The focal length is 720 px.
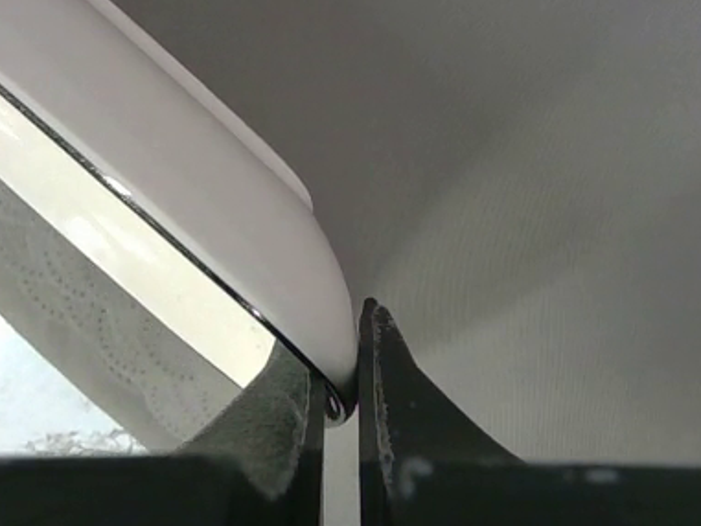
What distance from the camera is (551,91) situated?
0.194m

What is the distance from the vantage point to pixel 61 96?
97 millimetres

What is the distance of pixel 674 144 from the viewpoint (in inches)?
7.50

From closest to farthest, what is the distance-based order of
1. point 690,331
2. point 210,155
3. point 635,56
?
point 210,155
point 635,56
point 690,331

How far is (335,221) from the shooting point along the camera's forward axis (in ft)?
0.741

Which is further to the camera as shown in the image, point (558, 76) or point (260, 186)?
point (558, 76)

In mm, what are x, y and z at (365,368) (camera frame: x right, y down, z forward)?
(2, 16, 108)

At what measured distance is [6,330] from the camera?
293mm

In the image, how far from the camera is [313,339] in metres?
0.110

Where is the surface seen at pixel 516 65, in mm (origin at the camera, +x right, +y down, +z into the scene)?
(45, -54, 194)

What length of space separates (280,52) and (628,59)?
0.097 meters

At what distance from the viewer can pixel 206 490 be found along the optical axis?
34mm

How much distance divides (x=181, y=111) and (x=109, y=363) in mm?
185

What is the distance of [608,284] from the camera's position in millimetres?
210

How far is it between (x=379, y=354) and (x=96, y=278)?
0.571 feet

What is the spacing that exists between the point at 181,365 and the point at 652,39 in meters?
0.185

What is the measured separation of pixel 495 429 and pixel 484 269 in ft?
0.187

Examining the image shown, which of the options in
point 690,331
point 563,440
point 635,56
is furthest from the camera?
point 563,440

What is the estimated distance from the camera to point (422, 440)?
0.081 m

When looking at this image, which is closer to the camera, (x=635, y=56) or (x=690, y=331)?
(x=635, y=56)

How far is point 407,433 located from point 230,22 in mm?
162

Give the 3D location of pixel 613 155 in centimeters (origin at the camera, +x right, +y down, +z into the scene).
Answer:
(7.2, -3.0, 19.6)

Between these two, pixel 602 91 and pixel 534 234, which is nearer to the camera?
pixel 602 91
